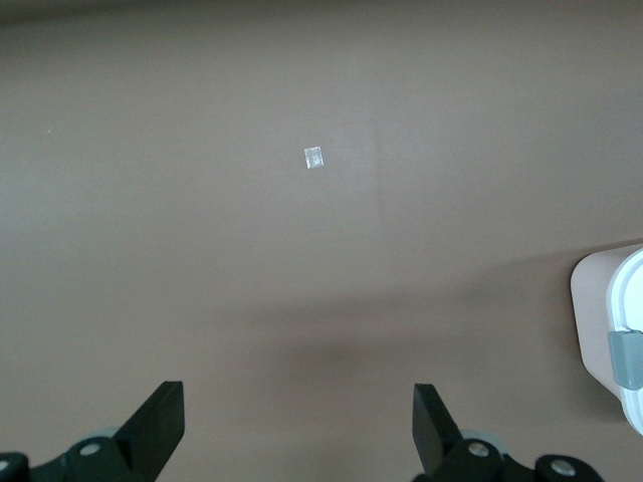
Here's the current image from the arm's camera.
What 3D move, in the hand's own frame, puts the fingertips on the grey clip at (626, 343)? 0.340 meters to the right, 0.068 meters down, 0.254 meters forward
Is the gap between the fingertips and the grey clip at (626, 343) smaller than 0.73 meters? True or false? true
